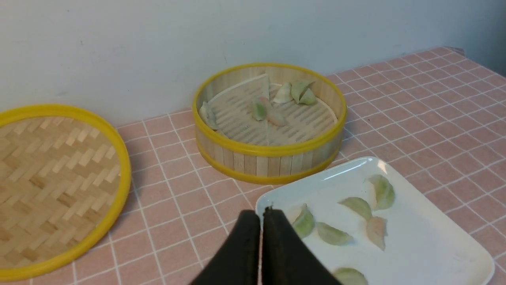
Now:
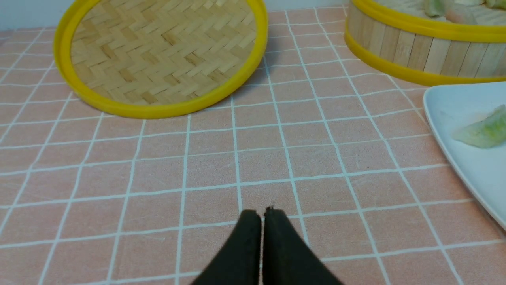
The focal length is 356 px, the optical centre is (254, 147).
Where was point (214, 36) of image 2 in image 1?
[81, 172]
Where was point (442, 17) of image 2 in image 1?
[265, 120]
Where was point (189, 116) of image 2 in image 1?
[73, 263]
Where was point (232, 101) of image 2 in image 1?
[110, 236]
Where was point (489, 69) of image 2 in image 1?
[298, 168]
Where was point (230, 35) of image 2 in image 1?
[97, 170]
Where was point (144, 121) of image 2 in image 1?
[30, 281]
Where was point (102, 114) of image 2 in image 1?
out of view
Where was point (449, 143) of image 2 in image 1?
hidden
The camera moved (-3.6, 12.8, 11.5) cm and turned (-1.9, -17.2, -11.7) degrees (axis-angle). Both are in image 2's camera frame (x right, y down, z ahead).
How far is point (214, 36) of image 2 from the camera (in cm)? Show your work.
In image 1: (81, 172)
Lens distortion: small
Corrected for the turn = (81, 172) rotated by (1.9, 17.2, 11.7) degrees = (199, 136)
Disparity in y = 136 - 36 = 100 px
Pixels from centre = 136 - 147 = -11 px
Depth = (focal length * move down - pixels from centre * move ahead) / disparity = (356 * 12.8 - (-11) * 11.5) / 100 = (4556.8 - (-126.5)) / 100 = 4683.3 / 100 = 46.8 cm
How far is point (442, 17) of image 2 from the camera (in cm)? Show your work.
In image 1: (265, 120)
Lens distortion: small
Corrected for the turn = (265, 120) rotated by (1.9, 17.2, 11.7) degrees = (383, 121)
Disparity in y = 121 - 17 = 104 px
Pixels from centre = 121 - 147 = -26 px
Depth = (focal length * move down - pixels from centre * move ahead) / disparity = (356 * 12.8 - (-26) * 11.5) / 104 = (4556.8 - (-299)) / 104 = 4855.8 / 104 = 46.7 cm
